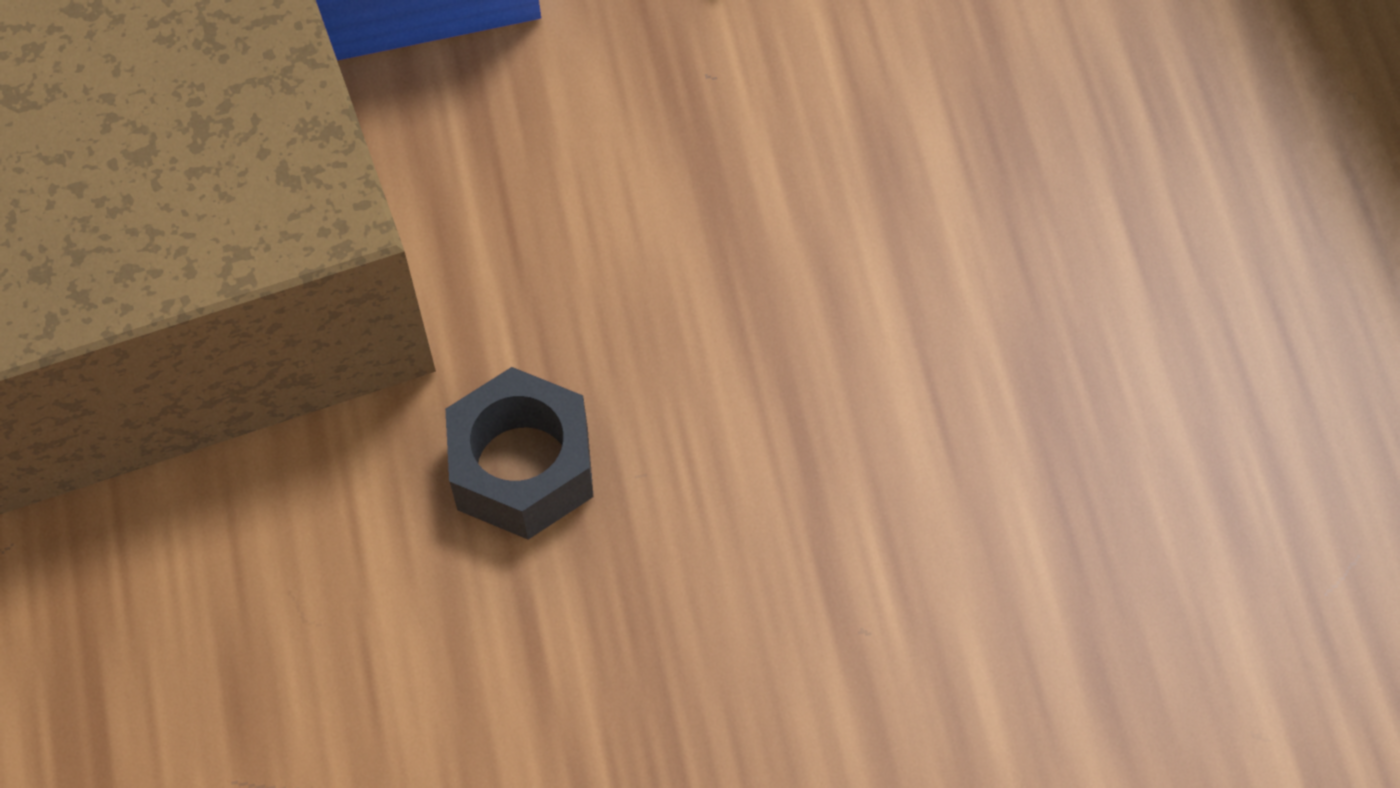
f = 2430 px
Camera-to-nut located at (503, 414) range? Its depth is about 342 mm.
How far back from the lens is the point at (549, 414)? Approximately 340 mm.
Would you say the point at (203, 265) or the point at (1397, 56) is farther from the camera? The point at (1397, 56) is the farther one.
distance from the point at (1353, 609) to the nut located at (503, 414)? roughly 120 mm
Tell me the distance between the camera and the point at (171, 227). That's 321 mm.
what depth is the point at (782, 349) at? That's 352 mm.
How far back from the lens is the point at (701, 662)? Approximately 331 mm.
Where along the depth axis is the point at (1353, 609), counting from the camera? Close to 332 mm.
